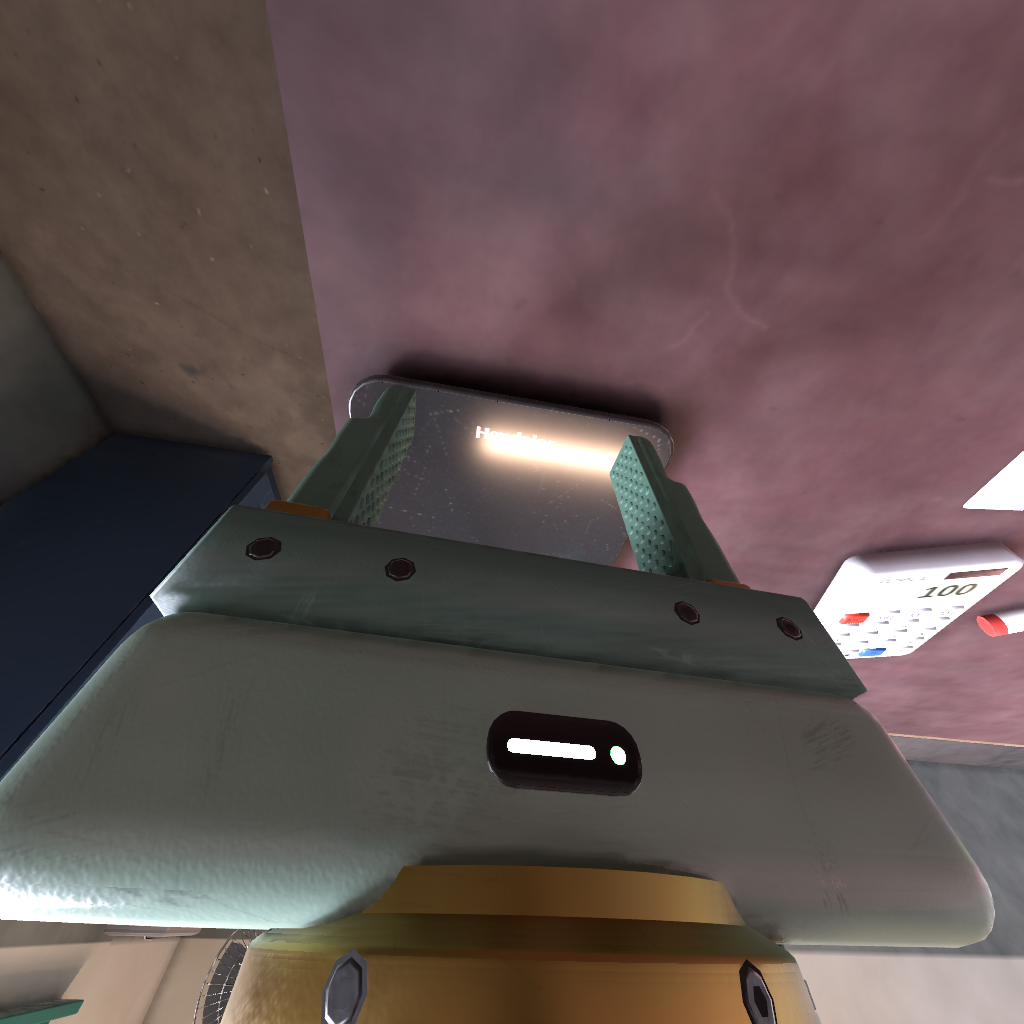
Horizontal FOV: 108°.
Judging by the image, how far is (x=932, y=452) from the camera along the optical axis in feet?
0.702

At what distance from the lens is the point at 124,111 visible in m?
0.587

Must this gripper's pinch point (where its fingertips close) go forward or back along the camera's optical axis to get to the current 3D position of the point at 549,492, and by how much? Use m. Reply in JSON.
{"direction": "forward", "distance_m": 0.066}

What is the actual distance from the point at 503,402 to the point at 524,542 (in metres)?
0.098

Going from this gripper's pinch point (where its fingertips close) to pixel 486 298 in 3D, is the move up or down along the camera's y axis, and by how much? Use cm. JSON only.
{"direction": "up", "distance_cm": 6.4}

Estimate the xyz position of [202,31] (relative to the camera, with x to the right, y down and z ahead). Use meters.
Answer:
(-0.443, -0.688, 0.532)

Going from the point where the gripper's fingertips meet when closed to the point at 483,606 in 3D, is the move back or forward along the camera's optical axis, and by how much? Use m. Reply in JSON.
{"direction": "back", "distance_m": 0.091}

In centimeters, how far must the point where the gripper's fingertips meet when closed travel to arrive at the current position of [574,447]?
5.5

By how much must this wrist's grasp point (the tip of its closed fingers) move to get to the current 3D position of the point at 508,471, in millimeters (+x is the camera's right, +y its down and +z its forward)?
(-5, 9, 57)

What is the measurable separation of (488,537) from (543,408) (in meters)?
0.095

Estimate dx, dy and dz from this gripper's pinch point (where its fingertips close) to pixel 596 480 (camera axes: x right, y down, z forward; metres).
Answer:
(0.044, 0.014, 0.060)

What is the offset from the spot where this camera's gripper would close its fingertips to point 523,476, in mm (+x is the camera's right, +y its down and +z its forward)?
(3, 11, 59)

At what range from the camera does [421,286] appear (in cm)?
16.3

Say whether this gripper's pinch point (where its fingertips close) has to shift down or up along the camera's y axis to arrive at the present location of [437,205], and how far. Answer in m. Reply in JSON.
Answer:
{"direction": "up", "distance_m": 0.088}

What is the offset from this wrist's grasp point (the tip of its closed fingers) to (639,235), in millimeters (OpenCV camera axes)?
(48, -80, 0)

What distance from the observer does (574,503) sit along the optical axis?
0.221 metres

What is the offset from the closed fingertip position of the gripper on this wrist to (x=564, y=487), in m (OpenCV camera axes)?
(0.027, 0.017, 0.064)

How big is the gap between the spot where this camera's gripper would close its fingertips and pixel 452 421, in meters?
0.052

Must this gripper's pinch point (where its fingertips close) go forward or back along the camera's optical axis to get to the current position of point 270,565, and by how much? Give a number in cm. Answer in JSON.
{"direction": "back", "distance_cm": 9.4}

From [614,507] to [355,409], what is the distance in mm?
152
